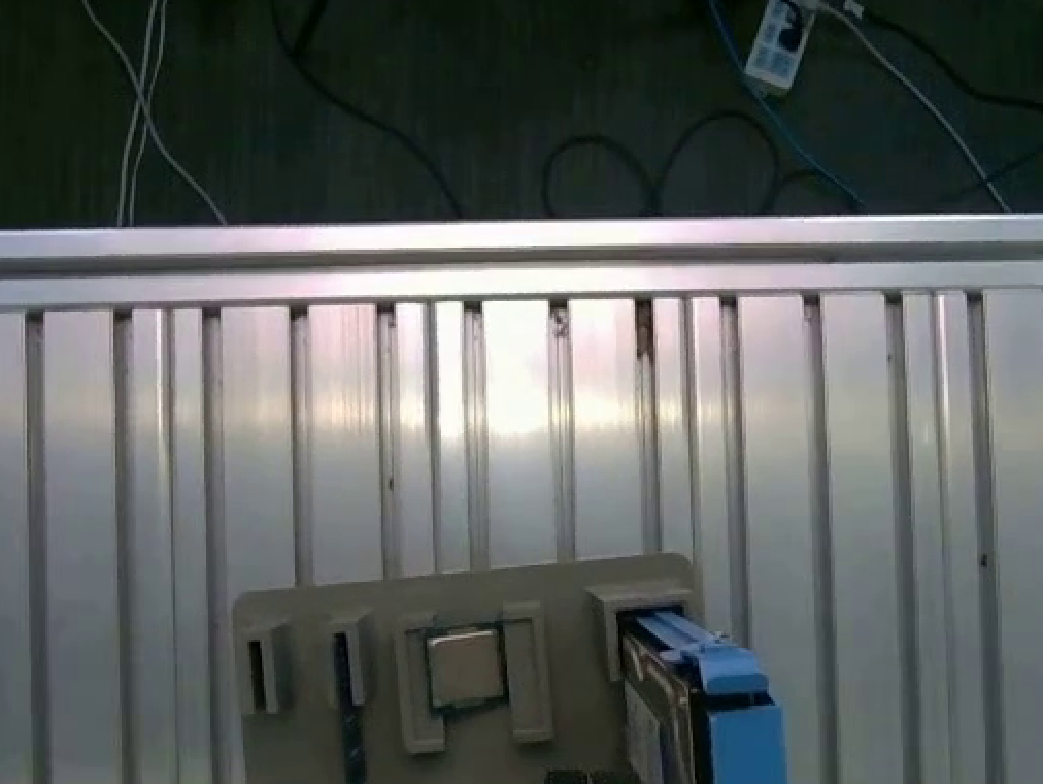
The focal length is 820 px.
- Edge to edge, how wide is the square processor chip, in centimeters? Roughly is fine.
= 3
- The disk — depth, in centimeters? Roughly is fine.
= 22
